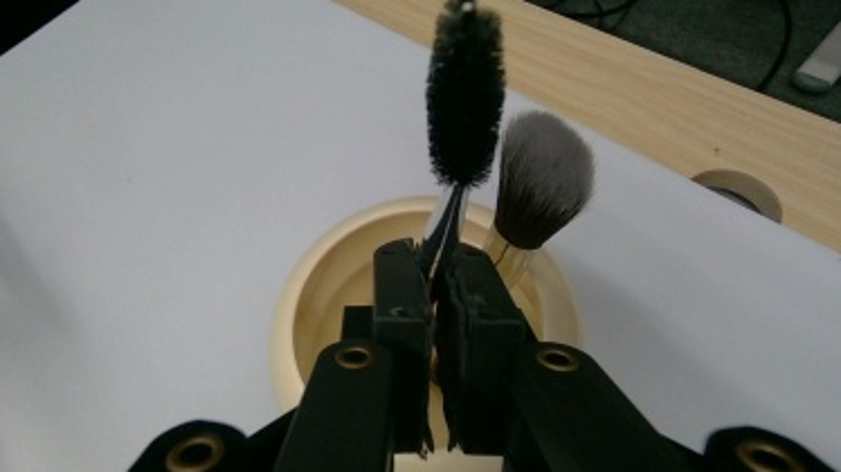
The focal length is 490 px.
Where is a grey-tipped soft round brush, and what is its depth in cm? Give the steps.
Position in the image: (543, 178)
Edge pixels: (498, 194), (580, 208)
Span in pixels = √((580 - 498)² + (208 - 194)²) = 83 px
Real span ≈ 1.9 cm
Depth = focal length × real span / span in pixels = 490 × 1.9 / 83 = 11.2 cm
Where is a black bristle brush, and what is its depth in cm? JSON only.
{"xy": [464, 84], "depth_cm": 8.0}
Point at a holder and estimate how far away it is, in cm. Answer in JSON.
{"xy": [315, 300], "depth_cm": 17.4}
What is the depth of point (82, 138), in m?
0.38
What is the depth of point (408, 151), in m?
0.31
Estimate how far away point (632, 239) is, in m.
0.25
